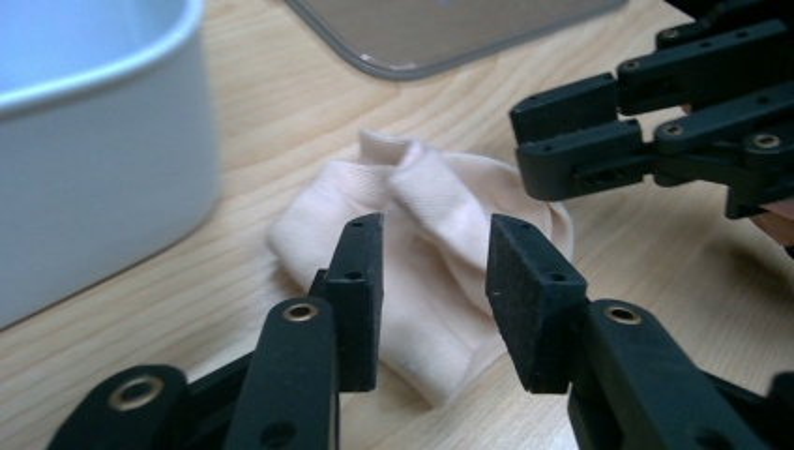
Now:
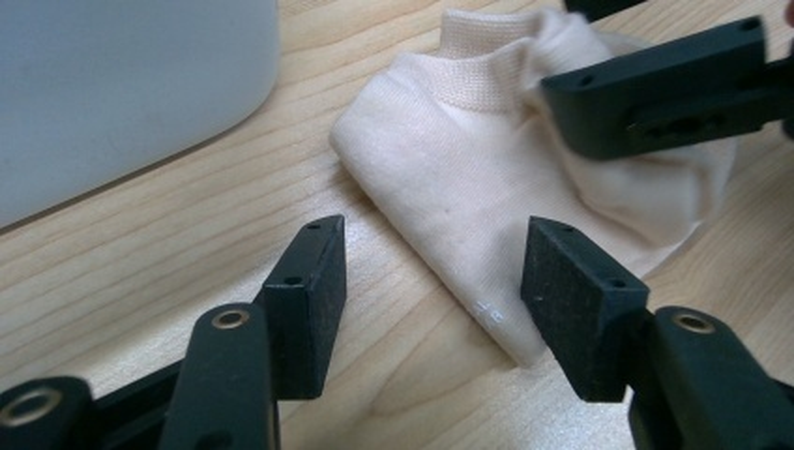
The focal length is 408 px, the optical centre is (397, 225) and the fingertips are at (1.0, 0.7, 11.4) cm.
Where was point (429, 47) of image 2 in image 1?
[350, 157]
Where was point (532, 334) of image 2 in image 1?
[443, 379]
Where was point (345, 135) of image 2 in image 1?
[280, 236]
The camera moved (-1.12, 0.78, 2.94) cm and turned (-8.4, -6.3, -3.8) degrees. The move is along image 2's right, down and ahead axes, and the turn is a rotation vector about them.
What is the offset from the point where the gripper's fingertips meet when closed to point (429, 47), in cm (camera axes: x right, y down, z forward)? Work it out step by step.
Match in image 1: (350, 157)
Lens distortion: small
Corrected for the turn = (350, 157) rotated by (8.4, 6.3, 3.8) degrees = (401, 93)
Shift in y = 93 - 47 = 46 px
Pixels from centre = 93 - 225 = -132 px
Depth = (focal length * move down - pixels from centre * move ahead) / shift = (408 * 0.78 - (-132) * 2.94) / 46 = (318.24 - (-388.08)) / 46 = 706.32 / 46 = 15.4 cm
Right of the camera = (x - centre x) * depth / focal length = (429 - 397) * 15.4 / 408 = 1.2 cm
Down from the camera = (y - centre y) * depth / focal length = (47 - 225) * 15.4 / 408 = -6.7 cm
From the fingertips = (right, down, depth) - fingertips = (1.2, -6.7, 15.4) - (1.0, 0.7, 11.4) = (0.2, -7.4, 4.0) cm
Would the fingertips close on that exact spot? no
